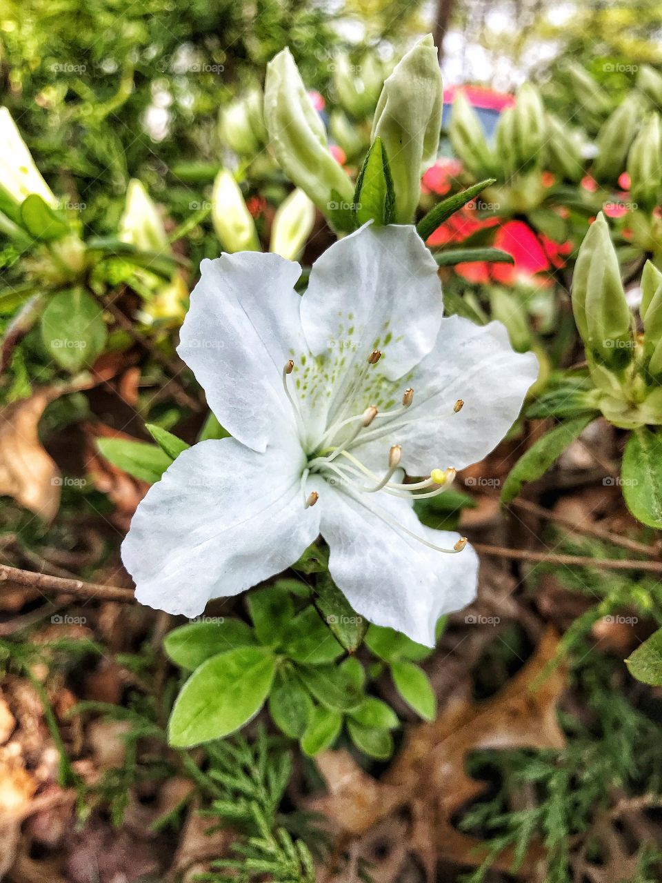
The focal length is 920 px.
object length the green flower bud at (x=410, y=123): 30 millimetres.
the white azalea flower at (x=327, y=431) measured width: 73 millimetres.
length estimate for the white flower petal at (x=368, y=314): 38 millimetres.
the white flower petal at (x=368, y=314) width, estimated: 24 millimetres.
